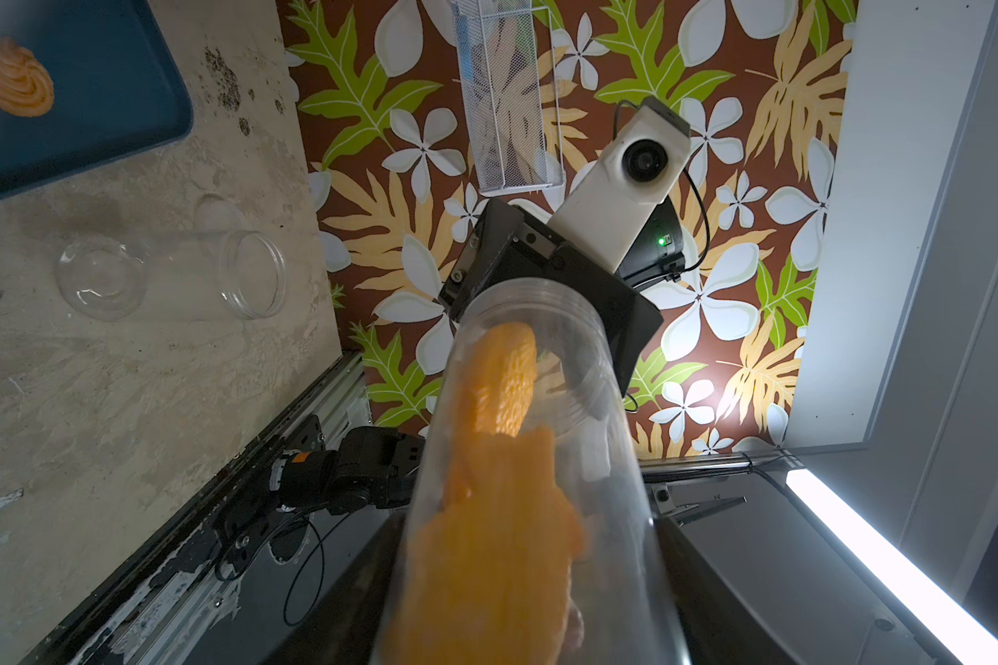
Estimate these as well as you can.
**Is the blue tray @ (120, 112) left or right of the robot hand? Answer in a sentence.**
Relative to my fingers, the blue tray @ (120, 112) is on my left.

**How far to go forward till I'm level with the blue tray @ (120, 112) in millimetres? Answer in a sentence.**
Projected onto the approach axis, the distance from the fingertips to the blue tray @ (120, 112) comes to 275 mm.

